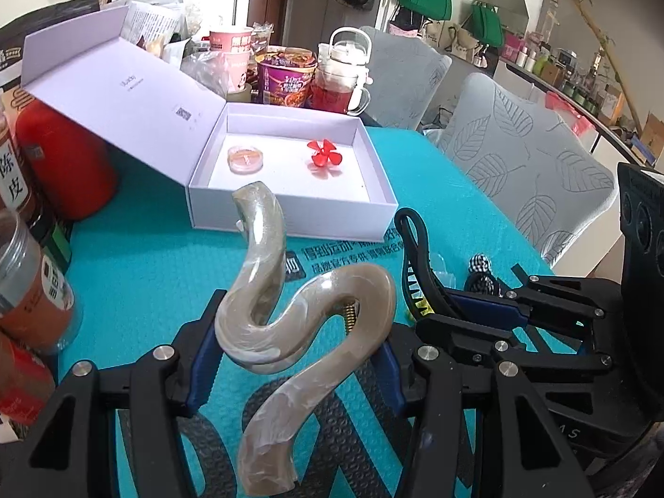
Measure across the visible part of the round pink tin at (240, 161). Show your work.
Physical span ≈ 5.0 cm
Endpoints: (227, 161), (263, 161)
Span in the image = 263 − 227 = 36 px
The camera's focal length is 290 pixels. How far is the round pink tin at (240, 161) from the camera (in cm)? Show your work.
Depth = focal length × physical span / span in the image = 290 × 5.0 / 36 = 40.3 cm
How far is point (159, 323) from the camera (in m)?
0.225
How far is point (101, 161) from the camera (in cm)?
29.1
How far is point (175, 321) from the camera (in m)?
0.229
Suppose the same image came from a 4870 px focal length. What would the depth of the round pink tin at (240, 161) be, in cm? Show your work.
Depth = focal length × physical span / span in the image = 4870 × 5.0 / 36 = 676.4 cm
